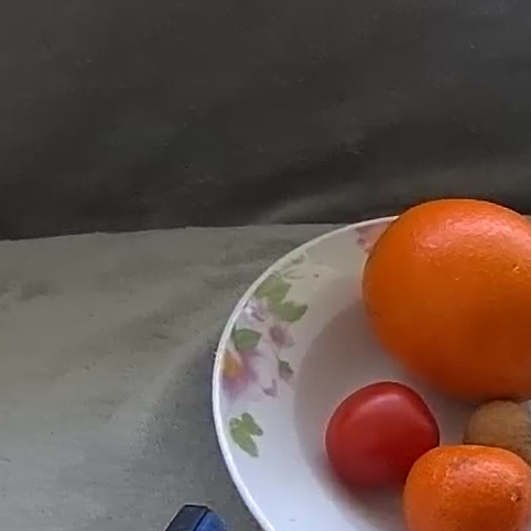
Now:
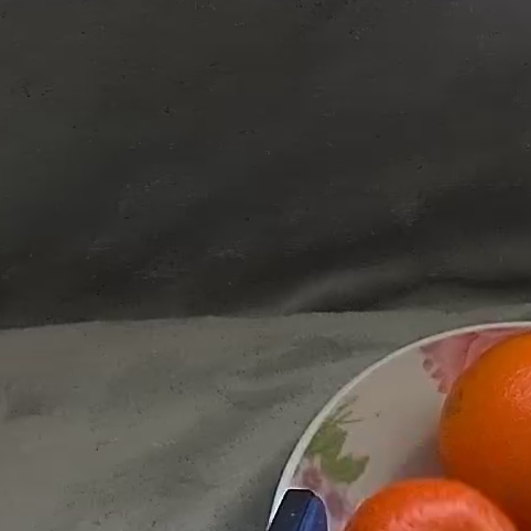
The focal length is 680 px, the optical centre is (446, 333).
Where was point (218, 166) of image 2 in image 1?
[196, 104]
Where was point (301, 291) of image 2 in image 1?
[267, 213]
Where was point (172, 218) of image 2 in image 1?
[159, 149]
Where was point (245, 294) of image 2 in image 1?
[220, 217]
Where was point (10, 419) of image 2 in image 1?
[21, 300]
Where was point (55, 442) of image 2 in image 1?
[57, 314]
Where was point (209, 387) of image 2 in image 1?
[185, 273]
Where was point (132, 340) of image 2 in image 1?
[124, 244]
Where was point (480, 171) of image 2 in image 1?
[412, 106]
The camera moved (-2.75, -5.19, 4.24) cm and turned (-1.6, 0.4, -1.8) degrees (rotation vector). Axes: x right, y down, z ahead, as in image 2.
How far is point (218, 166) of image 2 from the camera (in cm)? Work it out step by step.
Match in image 1: (196, 104)
Lens distortion: too large to triangulate
Depth ≈ 22.1 cm
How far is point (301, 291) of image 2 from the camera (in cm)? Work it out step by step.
Match in image 1: (267, 213)
Lens distortion: too large to triangulate
Depth ≈ 27.1 cm
